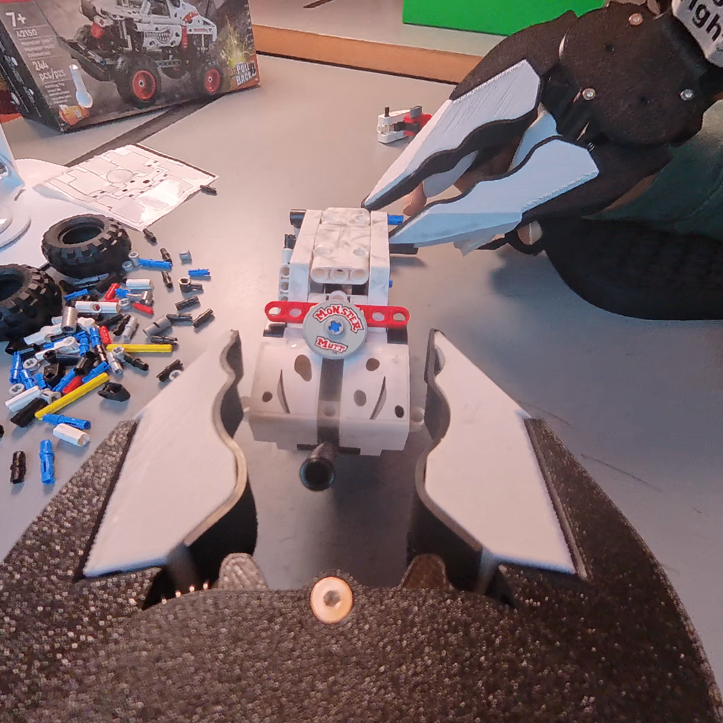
How far is the spot at pixel 531,559 from me, looking through this camera?
A: 3.8 in B: 2.5 in
B
Is the spot at pixel 404,25 nearer than 50 in to the camera or not?
A: No B: Yes
B
Give the depth of the spot at pixel 190,286 relative to the camera.
A: 14.5 in B: 9.9 in
B
